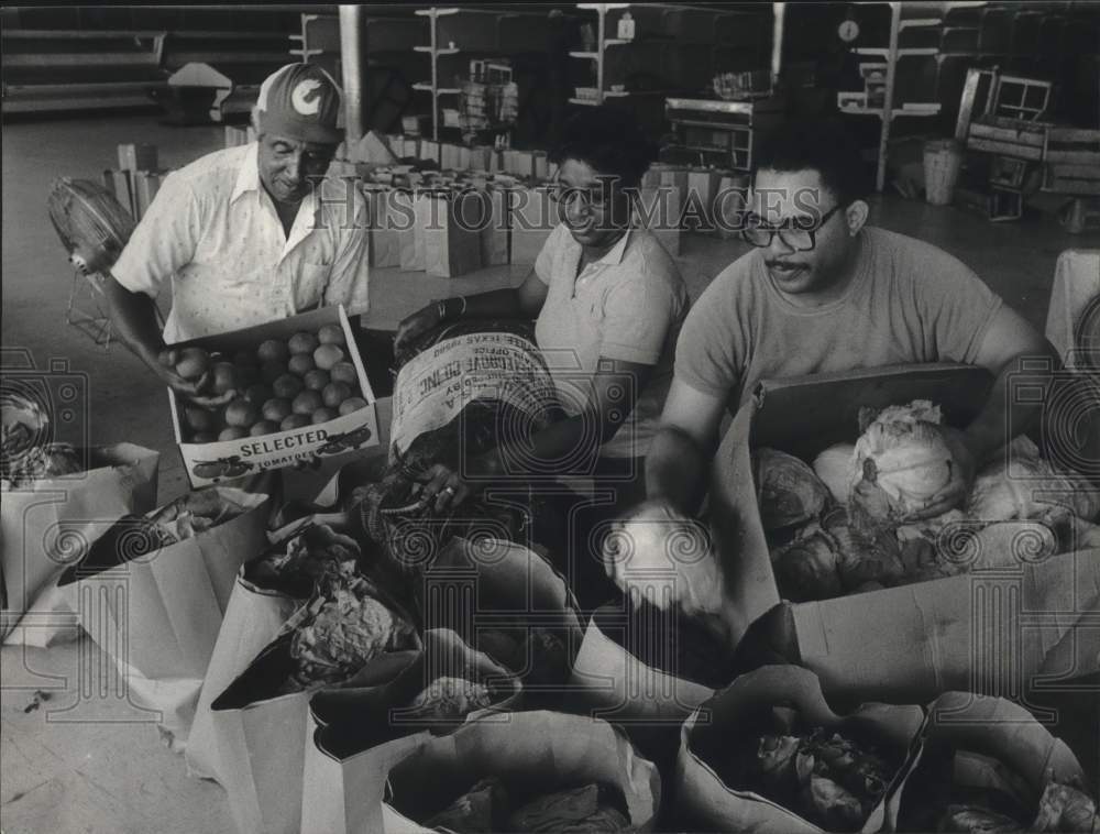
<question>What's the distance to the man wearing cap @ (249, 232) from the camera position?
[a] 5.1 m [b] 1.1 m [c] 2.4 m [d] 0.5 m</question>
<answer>[c]</answer>
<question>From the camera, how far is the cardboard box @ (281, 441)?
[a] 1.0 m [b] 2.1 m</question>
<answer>[b]</answer>
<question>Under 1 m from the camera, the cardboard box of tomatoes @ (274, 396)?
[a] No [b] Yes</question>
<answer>[a]</answer>
